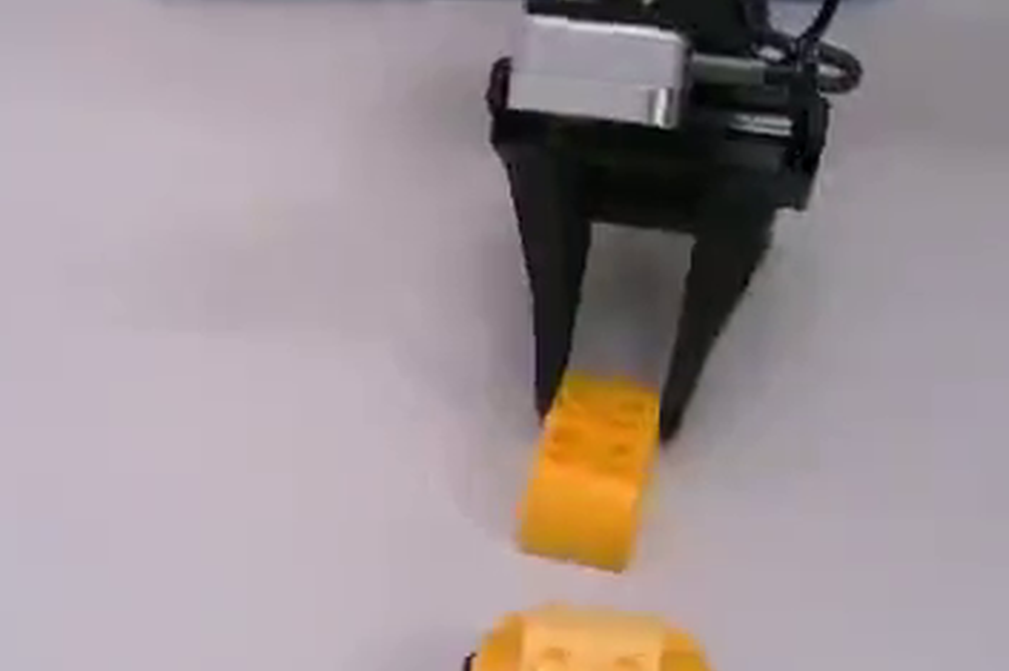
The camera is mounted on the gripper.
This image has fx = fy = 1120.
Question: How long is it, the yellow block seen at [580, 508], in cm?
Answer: The maximum extent of the yellow block seen at [580, 508] is roughly 5.3 centimetres.

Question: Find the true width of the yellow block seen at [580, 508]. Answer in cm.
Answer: The yellow block seen at [580, 508] has a width of 3.0 centimetres.

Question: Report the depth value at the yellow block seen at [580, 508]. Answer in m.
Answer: Measured from the camera, the yellow block seen at [580, 508] is 0.308 metres away.

